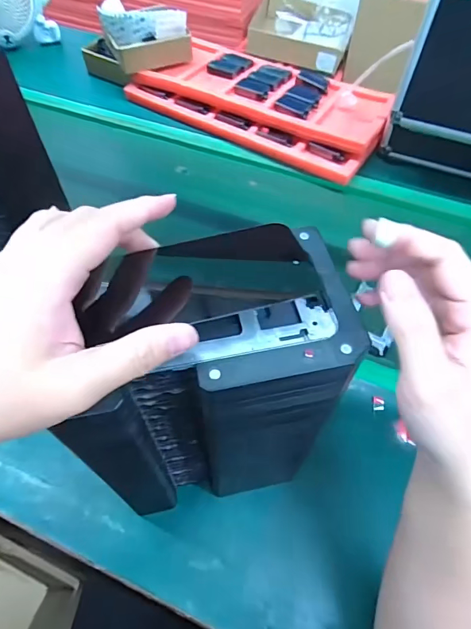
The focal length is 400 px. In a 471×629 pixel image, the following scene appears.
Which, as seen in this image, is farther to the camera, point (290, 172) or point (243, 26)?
point (243, 26)

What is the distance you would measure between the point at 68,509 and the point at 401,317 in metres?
0.412

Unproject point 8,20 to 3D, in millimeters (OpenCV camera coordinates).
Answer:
(-581, -752, 1032)

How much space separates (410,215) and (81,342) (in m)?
0.716

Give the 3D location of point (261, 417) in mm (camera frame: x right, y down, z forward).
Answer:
(17, 68, 268)

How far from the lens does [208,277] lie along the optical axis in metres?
0.281

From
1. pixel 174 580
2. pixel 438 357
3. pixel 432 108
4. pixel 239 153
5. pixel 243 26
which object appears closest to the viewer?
pixel 438 357

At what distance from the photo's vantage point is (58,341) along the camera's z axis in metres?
0.183

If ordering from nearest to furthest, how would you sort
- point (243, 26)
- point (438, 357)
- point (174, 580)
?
point (438, 357), point (174, 580), point (243, 26)

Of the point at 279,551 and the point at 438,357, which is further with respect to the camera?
the point at 279,551

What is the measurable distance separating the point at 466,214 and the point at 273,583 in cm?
67.5

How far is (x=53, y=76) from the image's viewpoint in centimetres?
117.7

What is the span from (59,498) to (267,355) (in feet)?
1.178

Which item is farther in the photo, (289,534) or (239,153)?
(239,153)

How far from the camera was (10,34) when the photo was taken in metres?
1.055

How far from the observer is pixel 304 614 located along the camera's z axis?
399 millimetres

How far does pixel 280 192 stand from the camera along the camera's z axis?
30.06 inches

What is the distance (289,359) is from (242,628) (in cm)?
32.6

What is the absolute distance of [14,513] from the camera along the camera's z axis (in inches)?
17.59

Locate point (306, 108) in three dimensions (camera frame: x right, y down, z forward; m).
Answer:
(0.143, -0.413, 0.811)

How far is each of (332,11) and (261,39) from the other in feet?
1.366

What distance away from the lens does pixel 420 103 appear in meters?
0.685

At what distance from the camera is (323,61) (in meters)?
1.504
